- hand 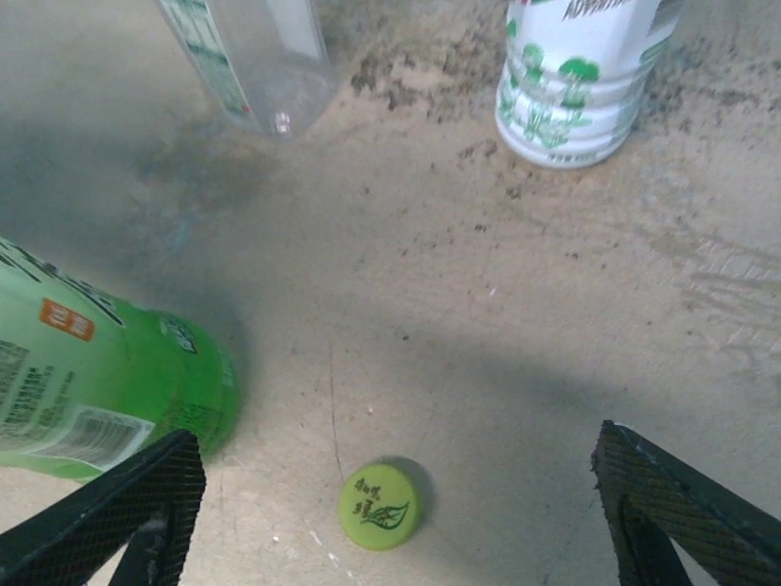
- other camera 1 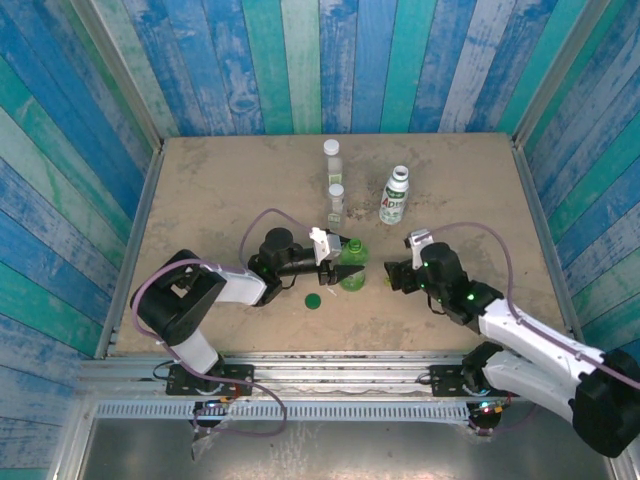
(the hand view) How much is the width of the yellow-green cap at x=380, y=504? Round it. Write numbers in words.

three centimetres

